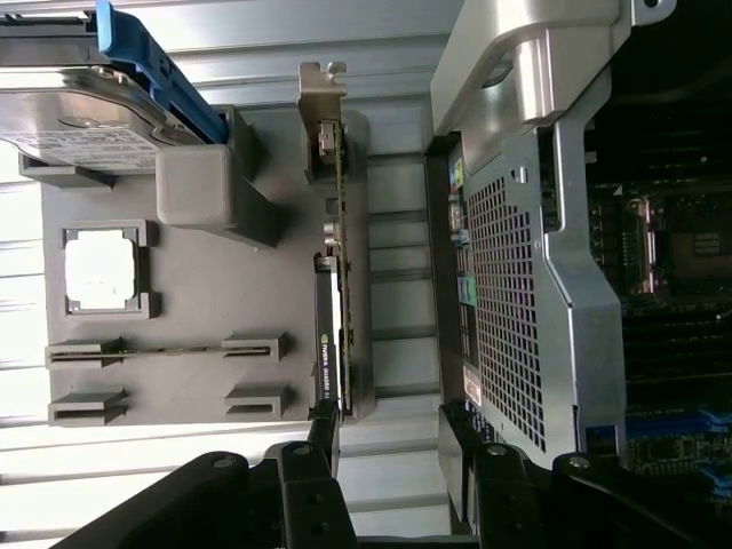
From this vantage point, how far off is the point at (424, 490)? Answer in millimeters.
312 millimeters

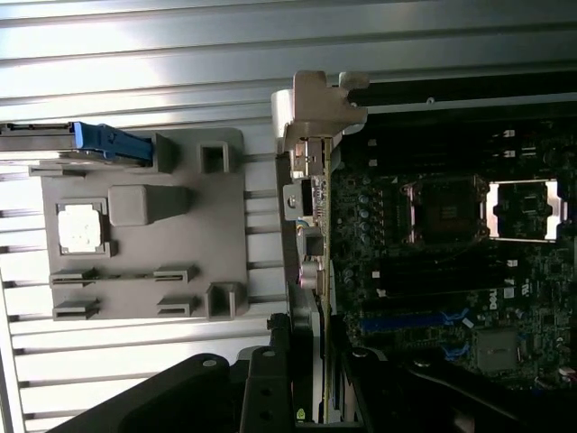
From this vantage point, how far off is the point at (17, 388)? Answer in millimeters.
413 millimeters

